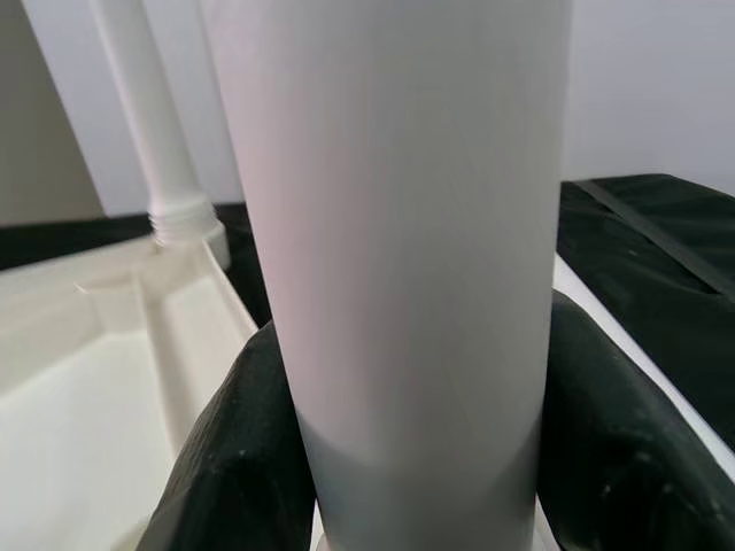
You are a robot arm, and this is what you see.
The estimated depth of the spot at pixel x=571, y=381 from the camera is 0.061 m.
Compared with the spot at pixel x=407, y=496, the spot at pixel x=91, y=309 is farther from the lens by 0.270 m.
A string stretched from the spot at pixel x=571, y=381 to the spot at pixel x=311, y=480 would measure 0.039 m.
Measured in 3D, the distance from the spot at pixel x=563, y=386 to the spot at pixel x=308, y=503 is 0.039 m.
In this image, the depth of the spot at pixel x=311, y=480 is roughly 0.068 m.
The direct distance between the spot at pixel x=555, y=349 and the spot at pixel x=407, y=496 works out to 0.029 m.
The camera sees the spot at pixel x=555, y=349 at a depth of 0.066 m.
